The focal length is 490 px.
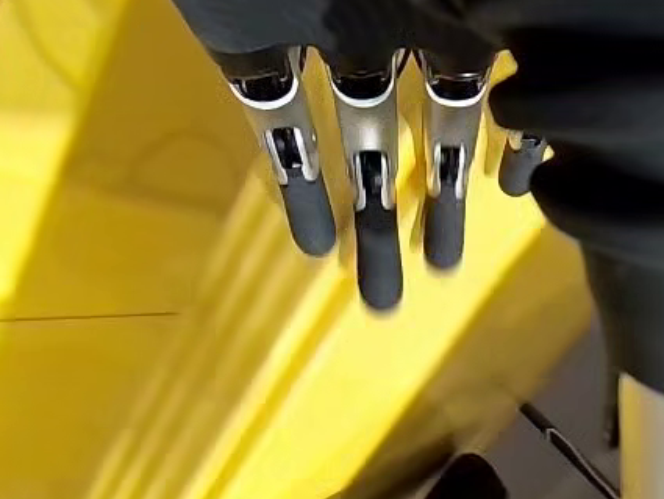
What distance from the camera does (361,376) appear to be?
0.188 meters

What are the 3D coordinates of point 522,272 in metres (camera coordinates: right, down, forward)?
(0.092, 0.011, 0.225)

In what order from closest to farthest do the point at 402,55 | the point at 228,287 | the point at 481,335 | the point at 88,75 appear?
1. the point at 402,55
2. the point at 228,287
3. the point at 481,335
4. the point at 88,75

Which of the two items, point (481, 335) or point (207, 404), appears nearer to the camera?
point (207, 404)

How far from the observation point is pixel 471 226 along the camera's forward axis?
0.161 meters

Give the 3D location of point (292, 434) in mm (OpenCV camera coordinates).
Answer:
(-14, 69, 181)

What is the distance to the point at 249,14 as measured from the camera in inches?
3.20

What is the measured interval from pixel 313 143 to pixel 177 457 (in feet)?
0.410

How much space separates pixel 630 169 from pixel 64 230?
0.543 m

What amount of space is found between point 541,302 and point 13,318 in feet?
1.685

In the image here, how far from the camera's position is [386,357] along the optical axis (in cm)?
19.1

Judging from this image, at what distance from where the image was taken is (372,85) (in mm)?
107

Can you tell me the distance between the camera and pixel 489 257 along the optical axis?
19.0 cm

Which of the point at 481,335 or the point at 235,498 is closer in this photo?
the point at 235,498

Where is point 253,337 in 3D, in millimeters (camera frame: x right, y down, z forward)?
(-24, 28, 156)

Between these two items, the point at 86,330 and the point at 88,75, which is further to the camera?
the point at 86,330

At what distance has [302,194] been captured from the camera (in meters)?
0.132

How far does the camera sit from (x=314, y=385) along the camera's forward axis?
0.165 m

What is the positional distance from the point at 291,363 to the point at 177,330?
0.048 m

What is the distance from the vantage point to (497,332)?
25.1cm

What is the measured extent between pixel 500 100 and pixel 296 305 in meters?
0.099

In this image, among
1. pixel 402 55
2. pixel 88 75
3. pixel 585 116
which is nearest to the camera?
pixel 585 116

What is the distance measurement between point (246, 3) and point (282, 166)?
5.0cm
